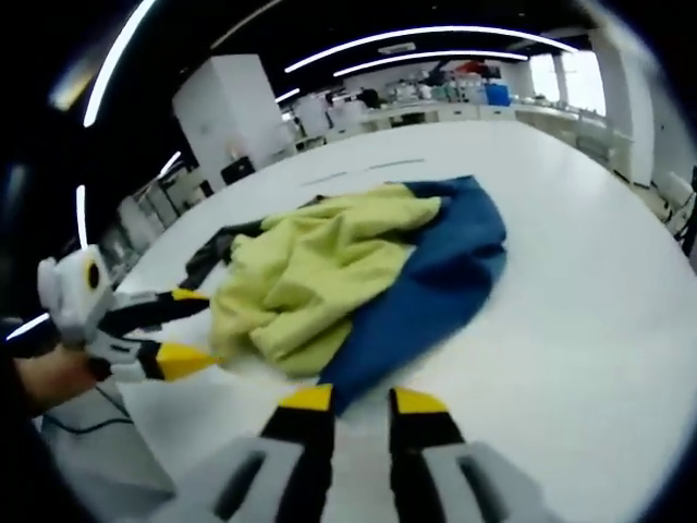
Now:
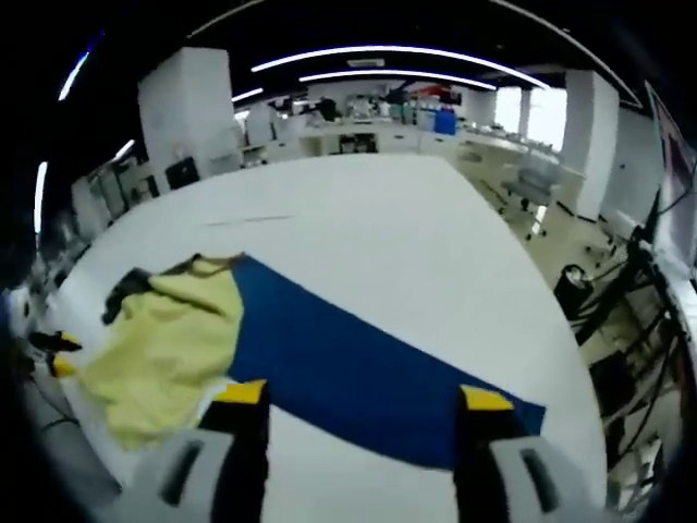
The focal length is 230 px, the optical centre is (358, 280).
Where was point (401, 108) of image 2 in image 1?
[443, 88]
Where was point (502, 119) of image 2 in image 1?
[541, 88]
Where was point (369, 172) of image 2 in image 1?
[467, 130]
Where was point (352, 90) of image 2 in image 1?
[389, 78]
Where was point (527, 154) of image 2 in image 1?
[578, 120]
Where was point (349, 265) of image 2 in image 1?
[519, 184]
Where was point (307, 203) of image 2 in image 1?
[428, 150]
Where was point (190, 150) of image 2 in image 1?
[244, 150]
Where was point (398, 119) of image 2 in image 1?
[443, 99]
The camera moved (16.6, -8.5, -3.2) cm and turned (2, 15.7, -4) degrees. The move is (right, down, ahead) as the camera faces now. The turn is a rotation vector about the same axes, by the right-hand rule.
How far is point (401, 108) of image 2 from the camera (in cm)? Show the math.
In image 1: (443, 88)
Lens distortion: too large to triangulate
Estimated depth ≈ 418.7 cm
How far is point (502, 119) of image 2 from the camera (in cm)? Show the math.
In image 1: (541, 88)
Lens distortion: too large to triangulate
Estimated depth ≈ 350.3 cm
